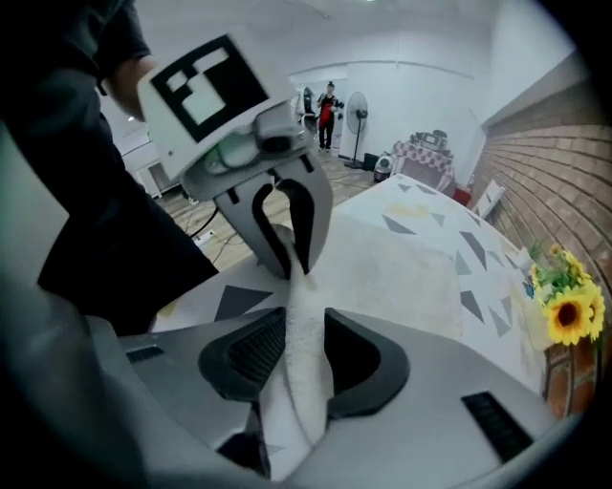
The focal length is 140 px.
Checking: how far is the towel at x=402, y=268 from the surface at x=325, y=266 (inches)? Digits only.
4.4
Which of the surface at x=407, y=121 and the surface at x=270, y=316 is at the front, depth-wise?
surface at x=270, y=316
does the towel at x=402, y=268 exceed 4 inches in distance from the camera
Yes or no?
Yes
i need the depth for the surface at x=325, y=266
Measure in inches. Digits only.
7.3
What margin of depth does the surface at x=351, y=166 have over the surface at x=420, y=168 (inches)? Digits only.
37.9
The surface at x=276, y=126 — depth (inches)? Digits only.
2.8
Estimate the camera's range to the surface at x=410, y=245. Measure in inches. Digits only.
8.5
